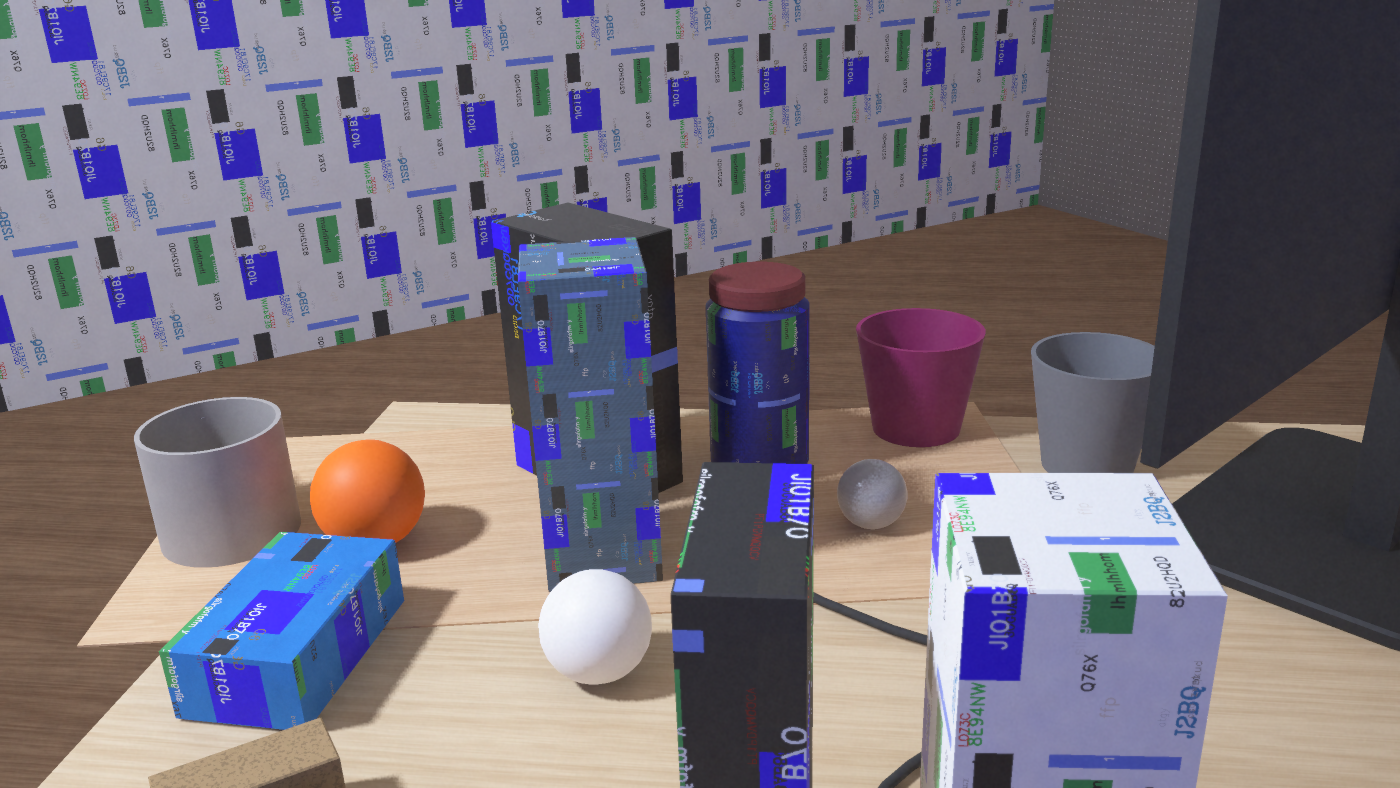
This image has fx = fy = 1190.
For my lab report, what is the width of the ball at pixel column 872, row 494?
Roughly 1.6 inches
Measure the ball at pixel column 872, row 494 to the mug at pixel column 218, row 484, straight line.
Roughly 15.2 inches
